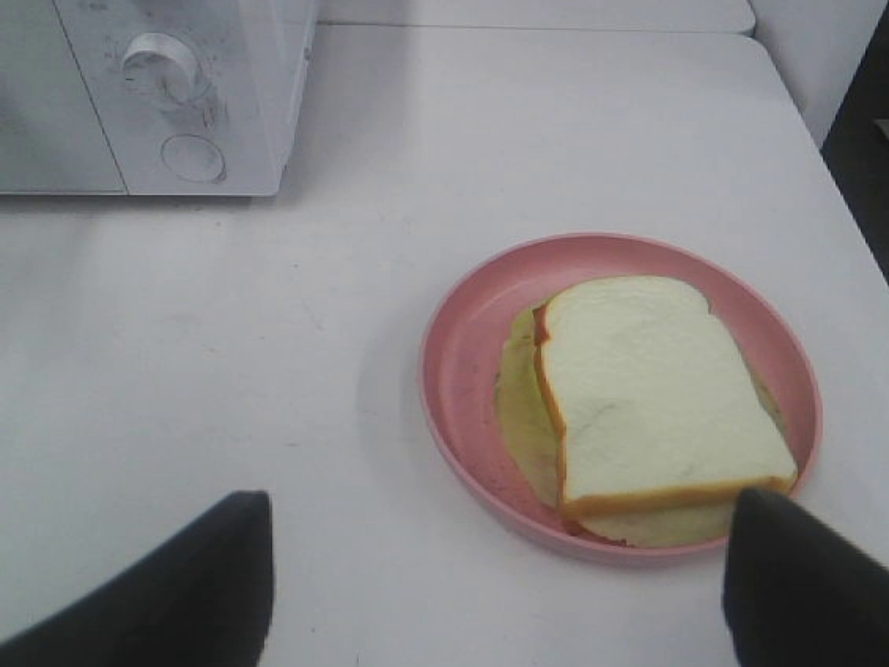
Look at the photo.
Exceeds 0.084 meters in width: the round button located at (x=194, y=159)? Nope.
